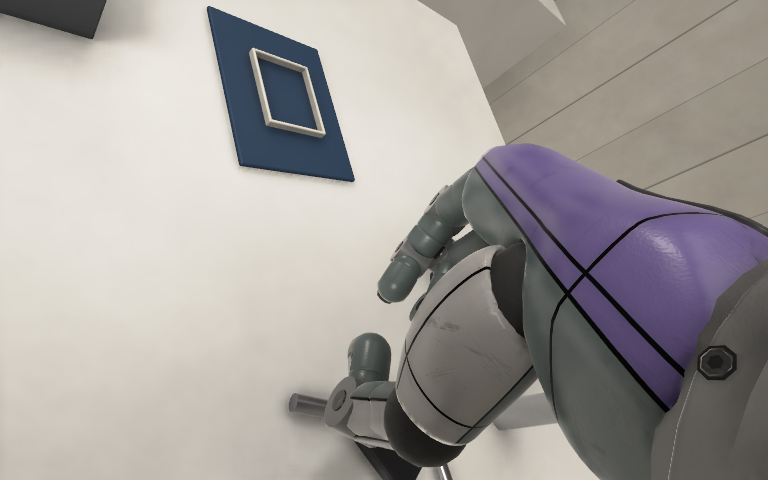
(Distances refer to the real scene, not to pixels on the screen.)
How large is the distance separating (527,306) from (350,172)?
35.7cm

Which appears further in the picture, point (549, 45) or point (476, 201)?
point (549, 45)

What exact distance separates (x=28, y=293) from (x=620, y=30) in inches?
106.02

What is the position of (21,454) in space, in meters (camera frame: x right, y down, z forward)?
(-0.162, 0.096, 0.195)

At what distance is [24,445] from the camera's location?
0.197 metres

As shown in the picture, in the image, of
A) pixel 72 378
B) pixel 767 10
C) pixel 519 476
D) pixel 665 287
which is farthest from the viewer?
pixel 767 10

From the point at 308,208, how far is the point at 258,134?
7.3 cm

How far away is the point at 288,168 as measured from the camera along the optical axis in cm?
36.8

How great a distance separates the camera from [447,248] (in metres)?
0.177

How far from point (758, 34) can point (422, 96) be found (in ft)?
6.933

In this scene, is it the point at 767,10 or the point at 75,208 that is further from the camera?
the point at 767,10

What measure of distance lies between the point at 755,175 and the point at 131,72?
2364 mm

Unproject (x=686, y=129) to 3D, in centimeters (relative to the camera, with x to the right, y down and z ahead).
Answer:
(141.5, -51.7, 204.2)

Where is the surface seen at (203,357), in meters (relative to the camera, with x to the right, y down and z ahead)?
(-0.109, 0.071, 0.265)

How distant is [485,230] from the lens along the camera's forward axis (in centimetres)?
11.5

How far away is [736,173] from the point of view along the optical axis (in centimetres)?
191.3

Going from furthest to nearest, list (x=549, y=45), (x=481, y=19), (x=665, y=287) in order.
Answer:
(x=549, y=45) → (x=481, y=19) → (x=665, y=287)

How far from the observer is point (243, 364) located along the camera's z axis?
28.0cm

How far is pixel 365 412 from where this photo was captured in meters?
0.127

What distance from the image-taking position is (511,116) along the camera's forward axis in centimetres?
265.9

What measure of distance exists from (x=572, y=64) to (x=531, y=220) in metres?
2.707

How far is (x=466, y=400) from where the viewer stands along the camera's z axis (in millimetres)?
93

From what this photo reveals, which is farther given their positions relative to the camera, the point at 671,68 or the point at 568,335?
the point at 671,68
